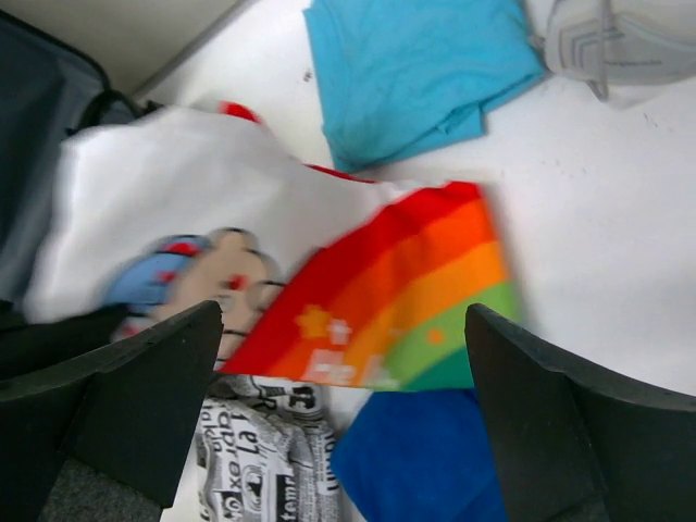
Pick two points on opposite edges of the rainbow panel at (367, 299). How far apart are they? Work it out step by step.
Physical size ≈ 13.7 cm
Edge pixels: (362, 226), (374, 390)
Size in pixels = √((374 − 362)² + (390 − 226)²) = 164 px
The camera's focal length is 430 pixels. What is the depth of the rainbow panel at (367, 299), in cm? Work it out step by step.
Depth = focal length × physical size / size in pixels = 430 × 13.7 / 164 = 35.9 cm
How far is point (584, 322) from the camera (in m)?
0.349
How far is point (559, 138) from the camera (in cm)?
36.6
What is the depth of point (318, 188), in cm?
33.7
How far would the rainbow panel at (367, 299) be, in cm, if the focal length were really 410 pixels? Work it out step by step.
Depth = focal length × physical size / size in pixels = 410 × 13.7 / 164 = 34.2 cm
